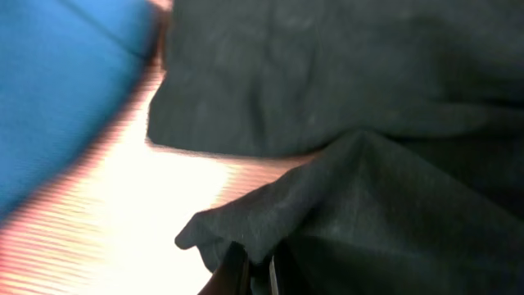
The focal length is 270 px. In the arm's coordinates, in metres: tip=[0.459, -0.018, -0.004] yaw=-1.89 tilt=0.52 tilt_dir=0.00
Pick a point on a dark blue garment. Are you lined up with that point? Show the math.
Dark blue garment: at (75, 42)
Spot straight below the gripper: (263, 235)
Gap right in the image ≈ -0.076 m
Gap up in the image ≈ 0.076 m
Image right, in the arm's axes = (cos(yaw), sin(yaw)) = (cos(-1.89), sin(-1.89)) = (-0.314, -0.949)
Image up, in the arm's axes = (-sin(yaw), cos(yaw)) = (0.949, -0.314)
Move = gap right * image right + gap up * image up = -0.076 * (-0.314, -0.949) + 0.076 * (0.949, -0.314) = (0.096, 0.048) m
Goal = tip + move = (0.459, -0.018) + (0.096, 0.048) = (0.555, 0.030) m
Length of the move = sqrt(0.096^2 + 0.048^2) = 0.107 m
Lined up (within 0.02 m)? 0.107 >= 0.02, so no
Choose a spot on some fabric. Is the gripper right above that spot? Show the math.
Fabric: at (375, 81)
Spot straight below the gripper: (263, 235)
Gap right in the image ≈ 0.041 m
Gap up in the image ≈ 0.058 m
Image right, in the arm's axes = (cos(yaw), sin(yaw)) = (cos(-1.89), sin(-1.89)) = (-0.314, -0.949)
Image up, in the arm's axes = (-sin(yaw), cos(yaw)) = (0.949, -0.314)
Move = gap right * image right + gap up * image up = 0.041 * (-0.314, -0.949) + 0.058 * (0.949, -0.314) = (0.042, -0.057) m
Goal = tip + move = (0.459, -0.018) + (0.042, -0.057) = (0.501, -0.075) m
Length of the move = sqrt(0.042^2 + (-0.057)^2) = 0.071 m
Lined up (within 0.02 m)? 0.071 >= 0.02, so no
